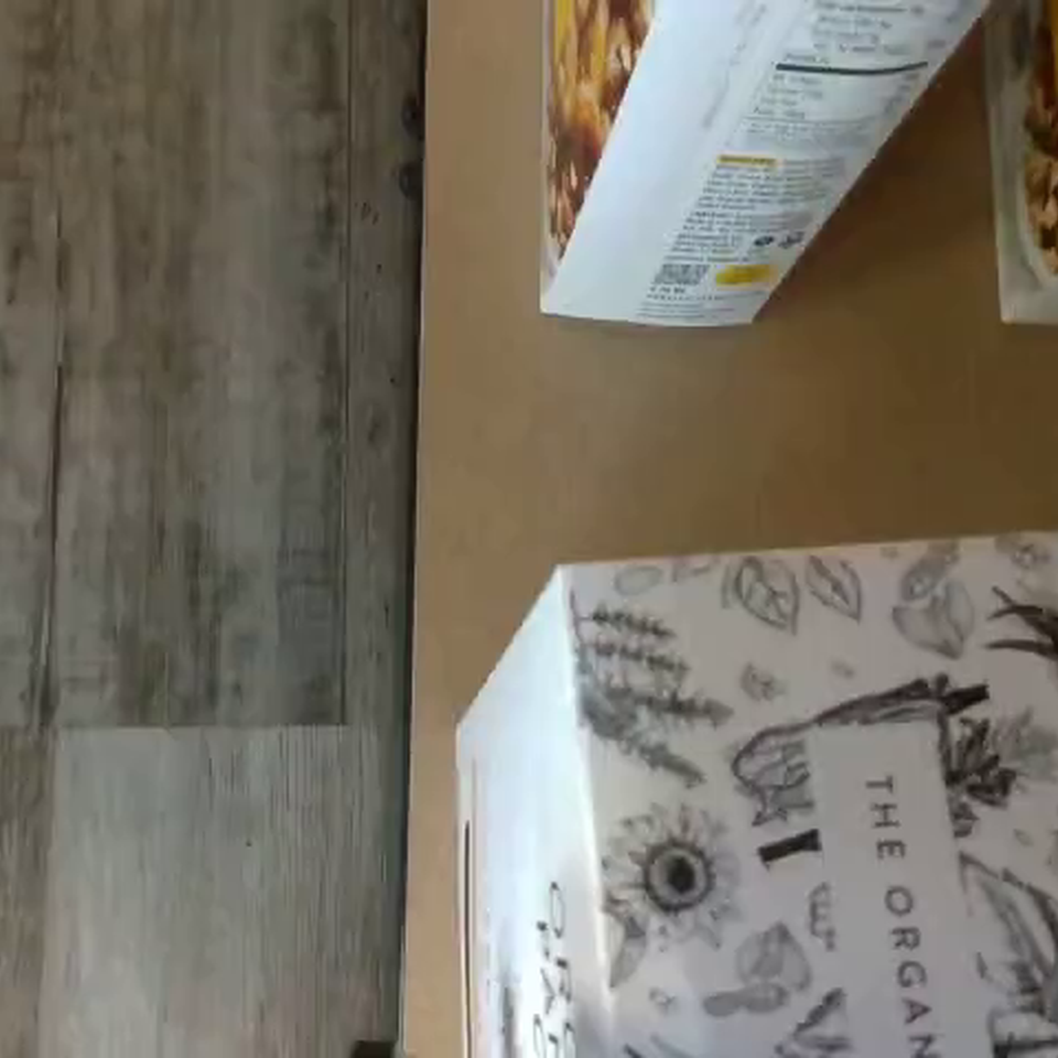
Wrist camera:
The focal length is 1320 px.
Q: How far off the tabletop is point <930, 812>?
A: about 18.6 centimeters
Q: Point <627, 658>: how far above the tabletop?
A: about 18.3 centimeters
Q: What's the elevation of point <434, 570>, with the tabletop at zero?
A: about 0.0 centimeters
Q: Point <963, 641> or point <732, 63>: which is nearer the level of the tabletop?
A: point <732, 63>
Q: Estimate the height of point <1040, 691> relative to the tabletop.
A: about 18.5 centimeters
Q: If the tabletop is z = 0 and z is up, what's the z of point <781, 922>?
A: about 18.6 centimeters
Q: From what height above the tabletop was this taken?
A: about 32.9 centimeters
